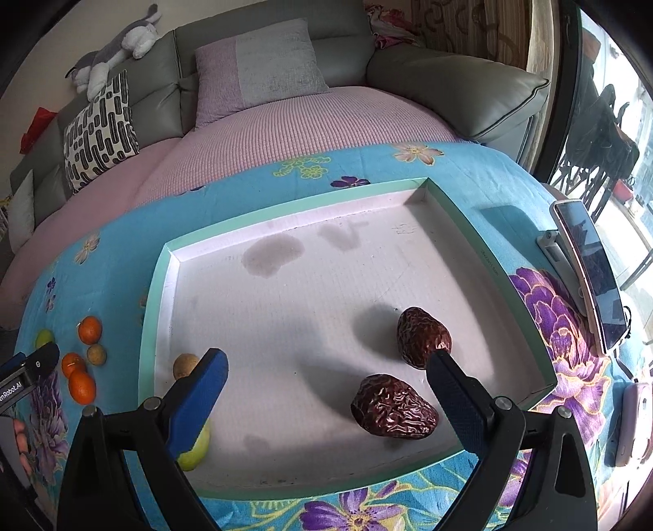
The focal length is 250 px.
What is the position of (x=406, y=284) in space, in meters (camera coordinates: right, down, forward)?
(0.066, 0.003, 0.198)

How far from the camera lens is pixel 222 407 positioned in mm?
156

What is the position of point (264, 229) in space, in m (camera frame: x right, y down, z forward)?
(-0.062, -0.052, 0.244)

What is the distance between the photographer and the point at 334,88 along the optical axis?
0.610 m

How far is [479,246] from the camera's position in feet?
0.607

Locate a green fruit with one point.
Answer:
[196,449]

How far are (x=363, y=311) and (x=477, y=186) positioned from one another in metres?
0.237

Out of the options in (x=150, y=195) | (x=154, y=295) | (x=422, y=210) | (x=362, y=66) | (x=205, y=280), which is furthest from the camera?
(x=362, y=66)

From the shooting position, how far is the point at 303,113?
0.457 m

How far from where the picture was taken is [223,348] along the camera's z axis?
0.184 meters

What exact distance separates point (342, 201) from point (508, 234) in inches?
7.26

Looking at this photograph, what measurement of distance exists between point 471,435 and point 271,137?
0.497m

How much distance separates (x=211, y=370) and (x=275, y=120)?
0.536 m

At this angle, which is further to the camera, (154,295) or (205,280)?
(205,280)

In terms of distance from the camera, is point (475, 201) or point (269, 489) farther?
point (475, 201)

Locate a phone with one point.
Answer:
[589,282]

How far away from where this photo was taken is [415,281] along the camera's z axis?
19.8 cm

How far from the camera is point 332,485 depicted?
0.374ft

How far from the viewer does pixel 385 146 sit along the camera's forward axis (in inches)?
13.46
